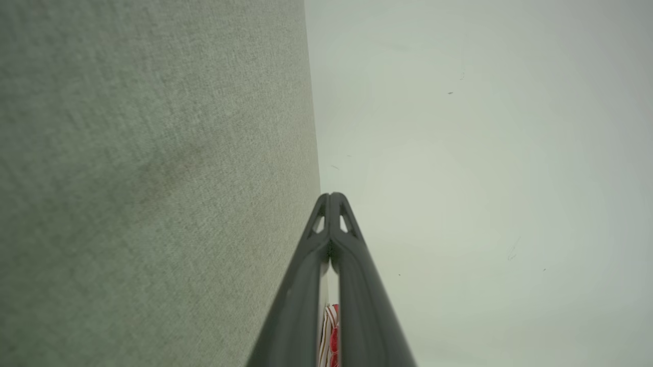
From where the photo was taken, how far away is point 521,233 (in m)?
0.504

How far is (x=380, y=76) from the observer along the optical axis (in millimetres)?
398
